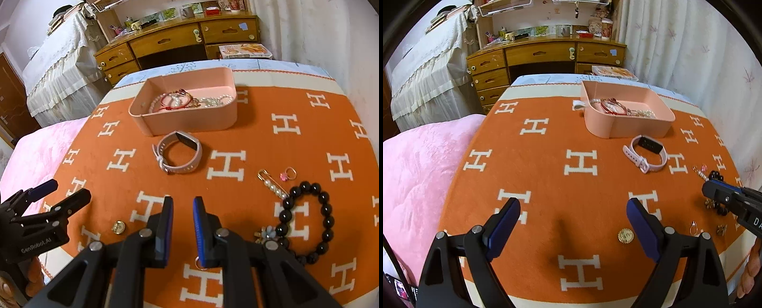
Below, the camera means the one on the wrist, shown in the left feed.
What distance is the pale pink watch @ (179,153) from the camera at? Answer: 23.7 cm
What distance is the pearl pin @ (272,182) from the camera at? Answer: 17.6 cm
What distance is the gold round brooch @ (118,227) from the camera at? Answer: 18.7 cm
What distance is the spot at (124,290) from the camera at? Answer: 4.0 cm
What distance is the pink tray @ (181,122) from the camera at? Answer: 24.0 cm
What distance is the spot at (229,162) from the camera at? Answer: 20.8 cm
